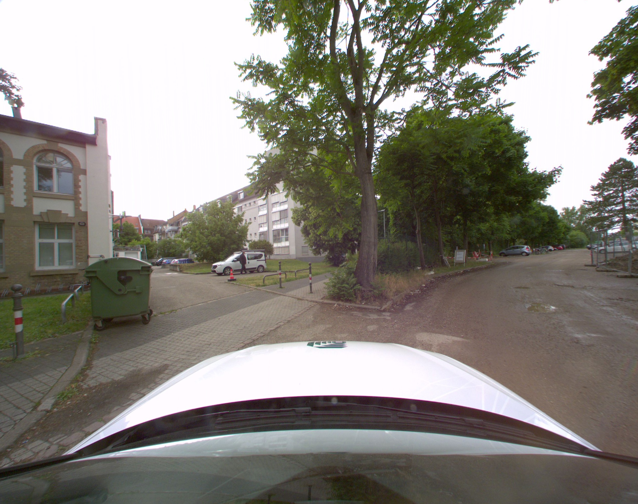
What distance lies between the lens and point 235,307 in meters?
6.62

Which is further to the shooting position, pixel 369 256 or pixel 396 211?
pixel 396 211

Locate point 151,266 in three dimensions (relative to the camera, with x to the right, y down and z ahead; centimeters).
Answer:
(-376, 34, 521)

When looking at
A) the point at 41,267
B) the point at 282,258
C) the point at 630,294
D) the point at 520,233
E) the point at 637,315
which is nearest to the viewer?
the point at 637,315

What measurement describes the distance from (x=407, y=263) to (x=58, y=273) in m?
17.3

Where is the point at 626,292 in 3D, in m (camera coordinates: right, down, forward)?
(8.33, 1.15, 6.58)

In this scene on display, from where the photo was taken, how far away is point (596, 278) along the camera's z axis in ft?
30.5

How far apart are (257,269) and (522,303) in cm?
1746

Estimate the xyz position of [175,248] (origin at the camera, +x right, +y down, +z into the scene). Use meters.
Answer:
(-41.69, -0.69, 67.41)

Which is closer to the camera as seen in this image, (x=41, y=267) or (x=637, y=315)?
(x=637, y=315)

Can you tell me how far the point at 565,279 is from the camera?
31.1ft

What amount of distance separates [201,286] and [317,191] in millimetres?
7635

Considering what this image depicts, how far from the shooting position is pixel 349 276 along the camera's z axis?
713 centimetres

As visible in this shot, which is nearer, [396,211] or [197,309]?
[197,309]

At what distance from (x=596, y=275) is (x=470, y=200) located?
253 inches

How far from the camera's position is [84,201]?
1219cm

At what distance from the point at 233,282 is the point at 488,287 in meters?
10.8

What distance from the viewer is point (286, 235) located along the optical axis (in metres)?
41.8

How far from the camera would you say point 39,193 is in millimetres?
11364

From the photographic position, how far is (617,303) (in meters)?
5.61

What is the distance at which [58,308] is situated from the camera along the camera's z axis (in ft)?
19.7

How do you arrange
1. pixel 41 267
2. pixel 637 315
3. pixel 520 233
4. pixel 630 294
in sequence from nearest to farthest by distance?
pixel 637 315 < pixel 630 294 < pixel 41 267 < pixel 520 233

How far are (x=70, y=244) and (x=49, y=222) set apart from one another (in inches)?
53.0
